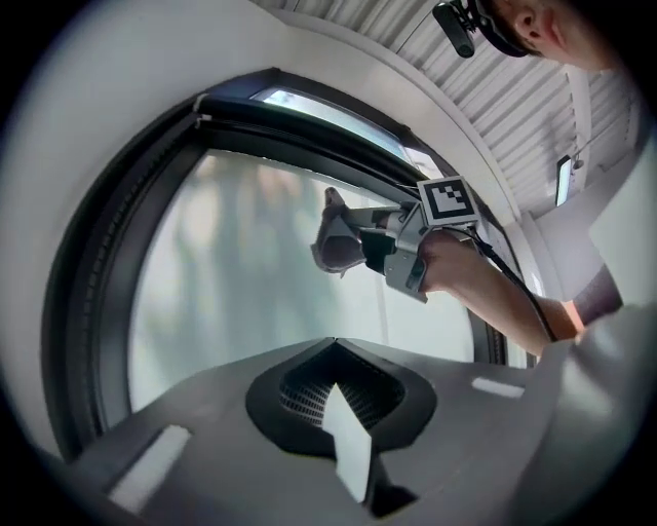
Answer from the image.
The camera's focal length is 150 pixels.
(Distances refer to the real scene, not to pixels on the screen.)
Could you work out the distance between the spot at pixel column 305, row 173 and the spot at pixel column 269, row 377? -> 38.0 centimeters
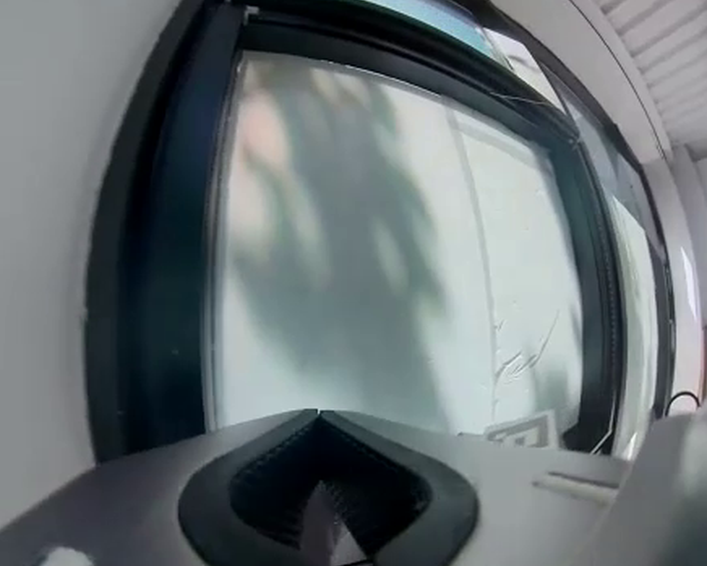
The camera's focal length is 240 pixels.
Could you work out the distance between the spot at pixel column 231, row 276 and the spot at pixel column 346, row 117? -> 28.9 centimeters
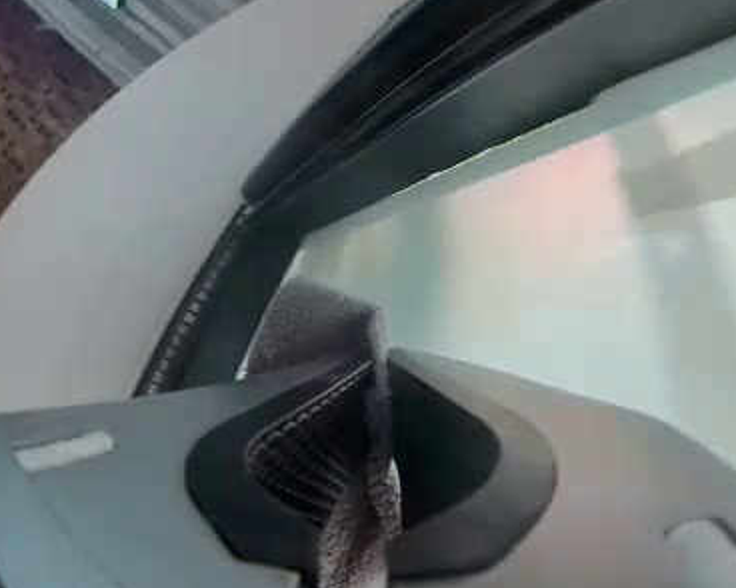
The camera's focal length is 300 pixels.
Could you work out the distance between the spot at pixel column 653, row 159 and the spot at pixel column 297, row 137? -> 26.8 centimeters
